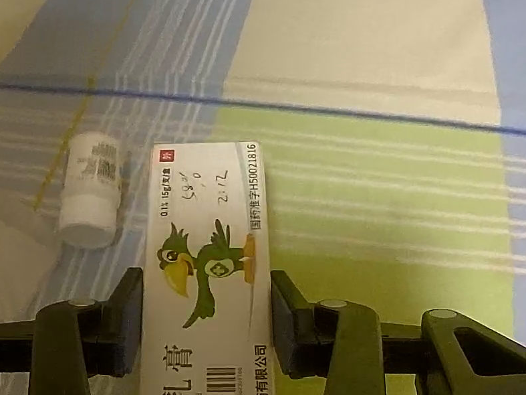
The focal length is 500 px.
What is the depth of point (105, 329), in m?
0.095
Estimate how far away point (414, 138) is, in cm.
23.1
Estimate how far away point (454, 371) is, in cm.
6.6
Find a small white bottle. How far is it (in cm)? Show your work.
Pixel: (90, 199)
Endpoints: (84, 247), (98, 132)
Span in pixels = sqrt((98 - 84)^2 + (247 - 132)^2) = 116 px
Actual span: about 5.3 cm
Depth = focal length * actual span / span in pixels = 500 * 5.3 / 116 = 22.8 cm
